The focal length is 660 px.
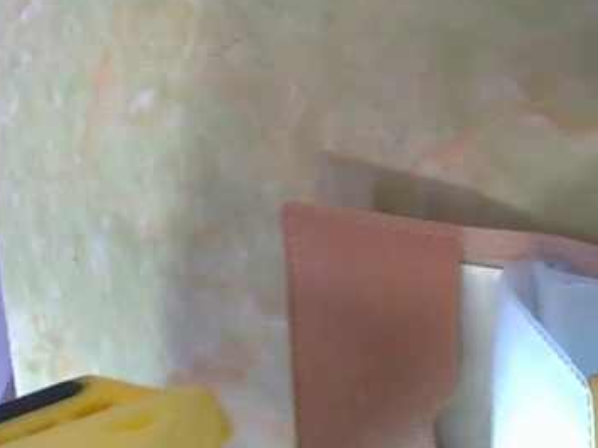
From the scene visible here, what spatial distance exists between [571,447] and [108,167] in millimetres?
264

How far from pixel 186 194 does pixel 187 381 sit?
89 mm

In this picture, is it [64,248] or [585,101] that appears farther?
[64,248]

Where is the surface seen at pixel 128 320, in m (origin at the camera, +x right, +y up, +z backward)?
(-0.085, -0.048, -0.354)

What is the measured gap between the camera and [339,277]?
0.189 metres

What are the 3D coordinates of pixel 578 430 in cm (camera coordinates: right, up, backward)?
(5.7, -4.2, -13.2)

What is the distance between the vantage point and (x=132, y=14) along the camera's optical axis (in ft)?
0.942

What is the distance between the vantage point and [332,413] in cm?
20.5

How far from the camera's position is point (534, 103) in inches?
5.37

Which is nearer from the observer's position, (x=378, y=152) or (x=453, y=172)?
(x=453, y=172)

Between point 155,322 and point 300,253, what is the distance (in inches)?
5.83

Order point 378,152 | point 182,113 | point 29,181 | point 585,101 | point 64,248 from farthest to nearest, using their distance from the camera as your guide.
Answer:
point 29,181 > point 64,248 > point 182,113 > point 378,152 > point 585,101

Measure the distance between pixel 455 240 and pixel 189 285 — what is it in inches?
6.20

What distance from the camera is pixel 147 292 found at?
0.327 metres

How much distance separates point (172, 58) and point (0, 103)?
10.33 inches

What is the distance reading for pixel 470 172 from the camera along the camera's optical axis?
0.508 ft

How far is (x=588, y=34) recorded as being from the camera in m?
0.123

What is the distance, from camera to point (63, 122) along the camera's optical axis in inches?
15.03

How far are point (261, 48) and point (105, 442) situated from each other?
6.19 inches

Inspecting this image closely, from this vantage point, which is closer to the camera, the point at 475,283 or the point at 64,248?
the point at 475,283

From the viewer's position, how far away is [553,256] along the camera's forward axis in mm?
141

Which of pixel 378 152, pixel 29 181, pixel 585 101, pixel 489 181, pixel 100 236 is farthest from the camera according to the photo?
pixel 29 181

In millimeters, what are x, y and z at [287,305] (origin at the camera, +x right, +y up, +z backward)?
(-3, -25, -213)
